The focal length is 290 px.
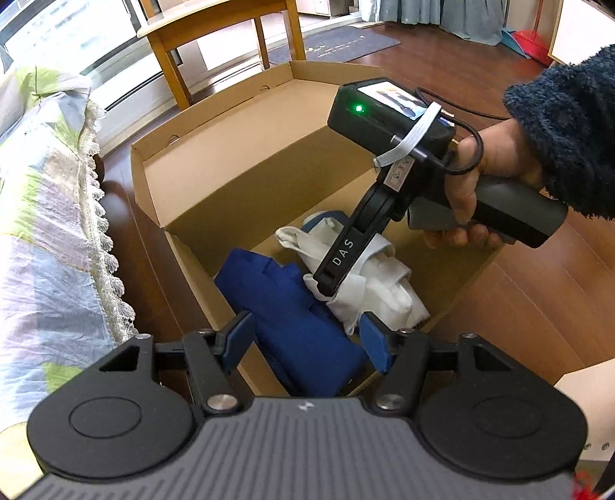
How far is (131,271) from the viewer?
63.1 cm

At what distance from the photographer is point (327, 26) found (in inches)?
52.93

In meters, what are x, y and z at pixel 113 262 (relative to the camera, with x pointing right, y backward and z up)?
(-0.355, -0.435, -0.021)

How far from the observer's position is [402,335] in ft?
0.315

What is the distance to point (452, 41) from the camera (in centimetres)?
118.0

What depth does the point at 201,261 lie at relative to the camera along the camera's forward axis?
329mm

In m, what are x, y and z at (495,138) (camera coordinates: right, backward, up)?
(0.127, -0.155, 0.077)

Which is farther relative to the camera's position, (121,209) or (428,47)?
(428,47)

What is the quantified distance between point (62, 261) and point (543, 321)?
78.3 cm

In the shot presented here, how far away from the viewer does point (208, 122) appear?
45.4 cm

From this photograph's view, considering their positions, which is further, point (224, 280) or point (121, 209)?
point (121, 209)

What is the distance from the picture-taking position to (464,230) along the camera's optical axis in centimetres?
19.6

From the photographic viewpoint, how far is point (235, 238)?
13.73 inches

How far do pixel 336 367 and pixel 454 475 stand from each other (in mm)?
233

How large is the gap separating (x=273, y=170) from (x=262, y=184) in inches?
0.82

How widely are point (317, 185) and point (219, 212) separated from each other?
14.1 centimetres

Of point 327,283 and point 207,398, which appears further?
point 327,283

